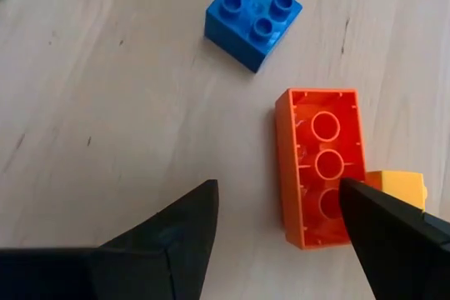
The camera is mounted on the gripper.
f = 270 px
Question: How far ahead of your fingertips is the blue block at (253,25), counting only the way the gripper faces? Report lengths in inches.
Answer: Estimated 1.1 inches.

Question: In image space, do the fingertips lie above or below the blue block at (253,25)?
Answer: The fingertips appear below the blue block at (253,25) in the frame.

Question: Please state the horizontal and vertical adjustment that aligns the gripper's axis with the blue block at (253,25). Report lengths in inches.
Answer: It's 0.4 inches left and 2.5 inches up in the gripper's frame.

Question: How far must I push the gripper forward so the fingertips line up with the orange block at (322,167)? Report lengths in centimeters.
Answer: About 0.6 centimeters, forward only.

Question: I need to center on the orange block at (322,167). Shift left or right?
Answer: Right!

